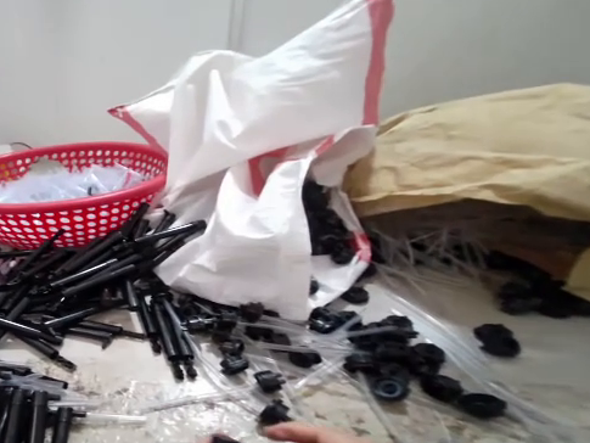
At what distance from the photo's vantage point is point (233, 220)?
0.47 metres

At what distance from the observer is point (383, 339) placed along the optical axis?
0.50 meters

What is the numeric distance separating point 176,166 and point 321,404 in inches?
17.03

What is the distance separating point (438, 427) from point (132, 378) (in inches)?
10.80

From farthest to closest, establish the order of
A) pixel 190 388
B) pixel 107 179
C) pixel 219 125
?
pixel 107 179, pixel 219 125, pixel 190 388

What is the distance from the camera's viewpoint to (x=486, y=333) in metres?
0.56

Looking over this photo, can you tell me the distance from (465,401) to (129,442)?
1.014ft

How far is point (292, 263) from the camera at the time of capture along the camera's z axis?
0.44 m

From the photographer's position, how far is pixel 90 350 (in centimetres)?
38.5

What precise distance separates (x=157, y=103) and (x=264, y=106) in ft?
0.57

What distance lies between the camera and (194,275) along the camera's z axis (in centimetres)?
48.3

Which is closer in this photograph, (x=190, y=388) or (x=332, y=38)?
(x=190, y=388)

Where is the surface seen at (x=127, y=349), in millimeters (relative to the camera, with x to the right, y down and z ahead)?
(-168, 191, 403)

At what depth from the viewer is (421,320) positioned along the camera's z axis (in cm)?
57.4

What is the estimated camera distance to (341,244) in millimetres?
629

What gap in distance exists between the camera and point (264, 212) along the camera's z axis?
1.503ft

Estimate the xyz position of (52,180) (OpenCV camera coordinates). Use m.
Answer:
(-0.433, -0.124, 0.675)

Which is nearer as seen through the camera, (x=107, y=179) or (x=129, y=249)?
(x=129, y=249)

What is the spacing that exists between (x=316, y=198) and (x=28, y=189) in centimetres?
49.4

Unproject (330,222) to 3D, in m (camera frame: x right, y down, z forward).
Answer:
(0.046, 0.004, 0.667)

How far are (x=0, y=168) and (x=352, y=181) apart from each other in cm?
65.2

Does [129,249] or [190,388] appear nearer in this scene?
[190,388]

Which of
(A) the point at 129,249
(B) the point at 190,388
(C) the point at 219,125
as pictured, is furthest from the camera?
(C) the point at 219,125
